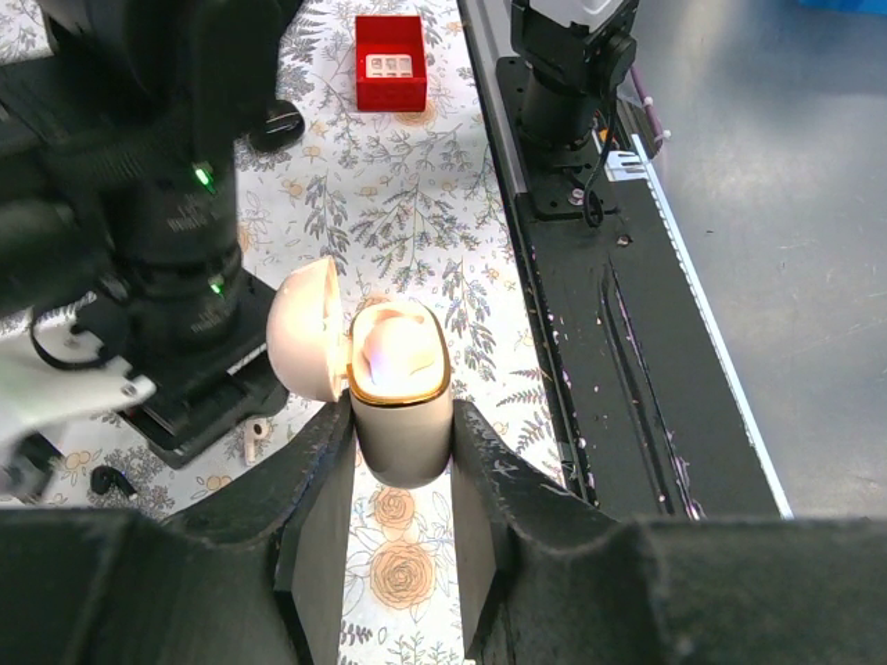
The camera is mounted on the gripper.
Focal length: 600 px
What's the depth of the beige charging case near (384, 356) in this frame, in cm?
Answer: Roughly 12.5 cm
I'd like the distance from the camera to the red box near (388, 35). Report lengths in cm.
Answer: Roughly 57.9 cm
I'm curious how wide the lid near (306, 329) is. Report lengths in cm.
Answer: Roughly 1.6 cm
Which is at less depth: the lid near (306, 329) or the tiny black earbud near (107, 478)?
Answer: The lid
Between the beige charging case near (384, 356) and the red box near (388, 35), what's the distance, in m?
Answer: Roughly 0.545 m
